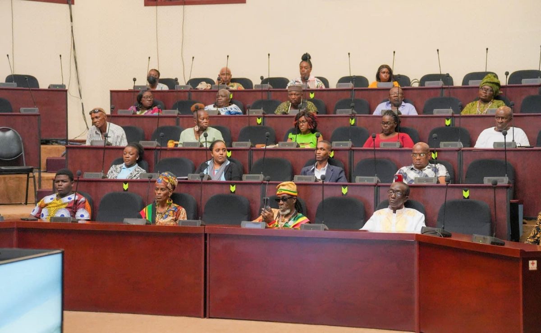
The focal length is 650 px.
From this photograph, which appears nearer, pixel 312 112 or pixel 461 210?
pixel 461 210

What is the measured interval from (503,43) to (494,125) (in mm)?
3238

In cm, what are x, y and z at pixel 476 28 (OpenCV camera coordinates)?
(288, -192, 913)

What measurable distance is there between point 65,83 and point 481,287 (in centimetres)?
779

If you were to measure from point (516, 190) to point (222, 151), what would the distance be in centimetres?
249

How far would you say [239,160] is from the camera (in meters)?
5.99

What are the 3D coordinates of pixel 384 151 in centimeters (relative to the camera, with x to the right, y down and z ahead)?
(99, -13, 568)

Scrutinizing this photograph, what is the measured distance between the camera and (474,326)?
3320mm

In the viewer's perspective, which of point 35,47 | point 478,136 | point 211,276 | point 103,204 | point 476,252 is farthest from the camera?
point 35,47

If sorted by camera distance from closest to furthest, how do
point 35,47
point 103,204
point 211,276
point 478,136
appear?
point 211,276 < point 103,204 < point 478,136 < point 35,47

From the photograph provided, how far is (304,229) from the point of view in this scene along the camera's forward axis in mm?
3949

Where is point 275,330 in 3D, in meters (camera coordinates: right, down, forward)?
(0.03, 0.94, 3.77)

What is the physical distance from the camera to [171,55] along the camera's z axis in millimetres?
9984

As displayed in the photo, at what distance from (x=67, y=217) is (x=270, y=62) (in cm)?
582

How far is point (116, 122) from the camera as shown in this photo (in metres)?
7.38

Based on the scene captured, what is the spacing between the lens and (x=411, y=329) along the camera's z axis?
3.72 metres

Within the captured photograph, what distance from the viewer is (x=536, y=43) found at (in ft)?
29.5

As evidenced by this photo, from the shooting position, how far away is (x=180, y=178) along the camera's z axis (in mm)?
5457

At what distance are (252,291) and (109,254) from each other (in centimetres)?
95

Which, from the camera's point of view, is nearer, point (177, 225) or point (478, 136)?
point (177, 225)

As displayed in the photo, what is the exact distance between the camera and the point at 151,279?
13.4ft

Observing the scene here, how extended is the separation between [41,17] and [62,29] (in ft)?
1.13

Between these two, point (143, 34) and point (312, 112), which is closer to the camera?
point (312, 112)
